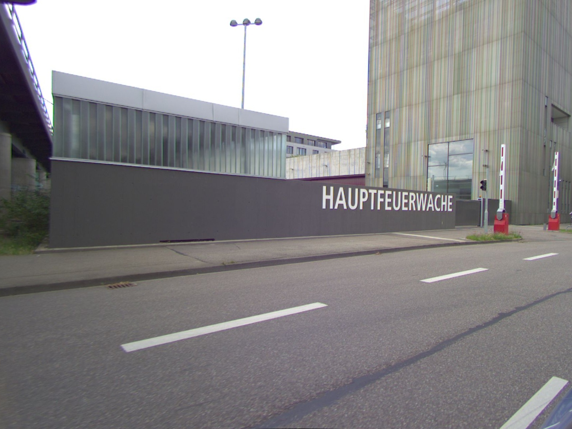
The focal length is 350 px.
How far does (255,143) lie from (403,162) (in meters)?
30.3

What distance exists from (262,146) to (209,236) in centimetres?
406

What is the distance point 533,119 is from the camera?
3228 cm

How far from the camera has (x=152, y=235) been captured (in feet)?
38.8

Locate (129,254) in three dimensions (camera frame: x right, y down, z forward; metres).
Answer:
(-4.23, 1.04, 9.80)

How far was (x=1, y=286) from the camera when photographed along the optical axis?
20.6 feet

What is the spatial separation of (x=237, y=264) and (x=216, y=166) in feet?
17.2

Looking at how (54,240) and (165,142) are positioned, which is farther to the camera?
(165,142)

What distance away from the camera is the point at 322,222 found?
1632 cm

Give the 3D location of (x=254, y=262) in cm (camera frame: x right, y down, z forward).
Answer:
(-80, 120, 925)

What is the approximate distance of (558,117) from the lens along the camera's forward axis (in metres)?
41.0

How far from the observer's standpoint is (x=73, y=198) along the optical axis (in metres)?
10.4

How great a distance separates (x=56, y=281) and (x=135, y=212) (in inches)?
193

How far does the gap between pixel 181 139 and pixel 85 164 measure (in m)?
3.06

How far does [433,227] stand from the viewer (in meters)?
22.1

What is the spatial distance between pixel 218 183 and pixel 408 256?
7.10 m

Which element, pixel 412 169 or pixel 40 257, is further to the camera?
pixel 412 169

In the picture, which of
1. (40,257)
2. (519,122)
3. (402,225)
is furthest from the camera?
(519,122)

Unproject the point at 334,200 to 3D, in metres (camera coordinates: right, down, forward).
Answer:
(2.33, -0.65, 16.80)

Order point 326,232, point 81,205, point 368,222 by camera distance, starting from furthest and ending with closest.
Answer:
point 368,222, point 326,232, point 81,205

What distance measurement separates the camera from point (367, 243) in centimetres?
1378

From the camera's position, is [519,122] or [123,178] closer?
[123,178]

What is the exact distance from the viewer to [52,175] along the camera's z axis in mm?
10098
